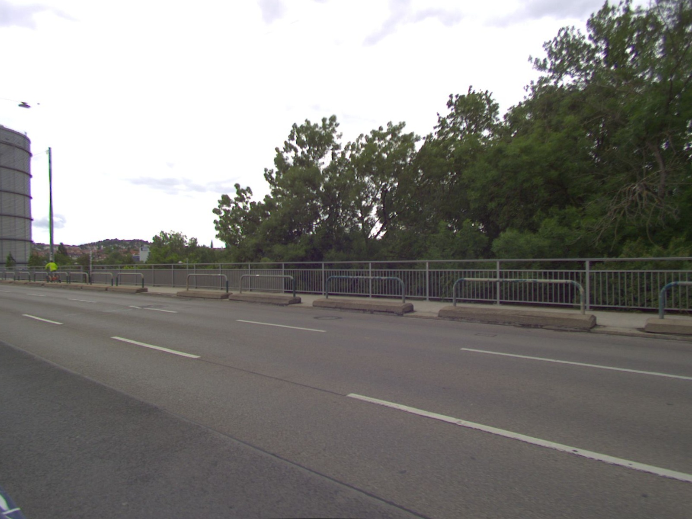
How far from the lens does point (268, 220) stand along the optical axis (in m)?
22.4

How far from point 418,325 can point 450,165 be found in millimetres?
12796

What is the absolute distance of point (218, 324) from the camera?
10.3 metres

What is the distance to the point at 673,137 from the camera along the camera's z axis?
567 inches

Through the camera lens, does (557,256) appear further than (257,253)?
No

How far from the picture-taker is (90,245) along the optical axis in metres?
31.0

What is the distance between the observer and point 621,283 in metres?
11.3

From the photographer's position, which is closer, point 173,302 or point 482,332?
point 482,332

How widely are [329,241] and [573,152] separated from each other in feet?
34.2

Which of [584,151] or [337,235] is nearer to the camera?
[584,151]

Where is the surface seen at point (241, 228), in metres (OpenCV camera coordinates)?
(-5.65, -1.65, 22.94)

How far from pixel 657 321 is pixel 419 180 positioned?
62.1ft

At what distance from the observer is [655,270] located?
1087 centimetres

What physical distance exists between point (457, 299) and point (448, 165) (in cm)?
961

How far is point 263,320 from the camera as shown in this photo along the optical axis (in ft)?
36.1

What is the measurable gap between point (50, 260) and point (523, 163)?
3997 cm

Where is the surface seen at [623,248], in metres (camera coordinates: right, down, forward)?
(8.78, -0.36, 14.32)

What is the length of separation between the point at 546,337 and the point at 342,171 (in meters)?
13.3

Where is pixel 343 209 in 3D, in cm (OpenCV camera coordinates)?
(-17, -243, 2141)

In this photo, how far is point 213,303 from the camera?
1635cm

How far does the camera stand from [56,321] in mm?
10976

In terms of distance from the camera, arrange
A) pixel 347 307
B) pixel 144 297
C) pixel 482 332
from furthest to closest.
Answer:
pixel 144 297
pixel 347 307
pixel 482 332

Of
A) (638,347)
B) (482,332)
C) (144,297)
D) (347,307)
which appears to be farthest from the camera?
(144,297)
